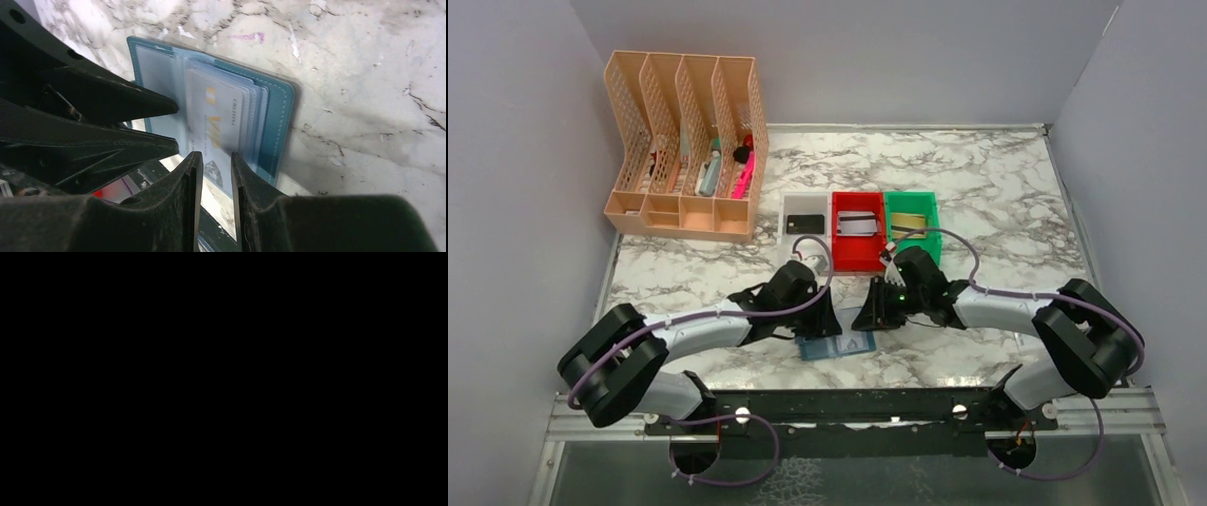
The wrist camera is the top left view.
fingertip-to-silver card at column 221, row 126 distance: 2 centimetres
